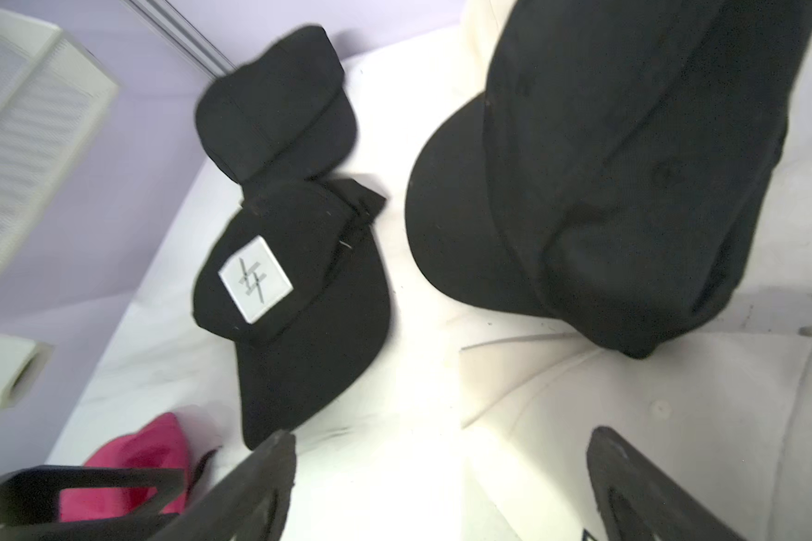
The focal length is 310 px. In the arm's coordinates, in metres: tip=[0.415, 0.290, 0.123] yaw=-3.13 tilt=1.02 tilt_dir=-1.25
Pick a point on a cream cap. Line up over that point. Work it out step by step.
Cream cap: at (673, 430)
Where the gripper would land: (507, 446)
Offset right in the image ≈ 0.067 m
Offset up in the image ≈ 0.005 m
Image right, in the arm's axes = (cos(yaw), sin(yaw)) = (cos(-3.13), sin(-3.13)) = (-1.000, -0.012)
Image up, in the arm's axes = (-sin(yaw), cos(yaw)) = (0.012, -1.000)
Move = offset right · image right + offset up · image up = 0.067 · (-1.000, -0.012) + 0.005 · (0.012, -1.000) = (-0.067, -0.006) m
Goal = tip + move = (0.415, 0.290) + (-0.067, -0.006) = (0.348, 0.284) m
Length of the move = √((-0.067)² + (-0.006)²) = 0.067 m
Lined up already (within 0.02 m)? 0.067 ≥ 0.02, so no
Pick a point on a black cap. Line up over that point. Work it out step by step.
Black cap: at (600, 190)
Where the gripper would land: (507, 446)
Offset right in the image ≈ 0.060 m
Offset up in the image ≈ 0.071 m
Image right, in the arm's axes = (cos(yaw), sin(yaw)) = (cos(-3.13), sin(-3.13)) = (-1.000, -0.012)
Image up, in the arm's axes = (-sin(yaw), cos(yaw)) = (0.012, -1.000)
Move = offset right · image right + offset up · image up = 0.060 · (-1.000, -0.012) + 0.071 · (0.012, -1.000) = (-0.059, -0.072) m
Goal = tip + move = (0.415, 0.290) + (-0.059, -0.072) = (0.356, 0.218) m
Length of the move = √((-0.059)² + (-0.072)²) = 0.093 m
Lined up already (within 0.02 m)? 0.093 ≥ 0.02, so no
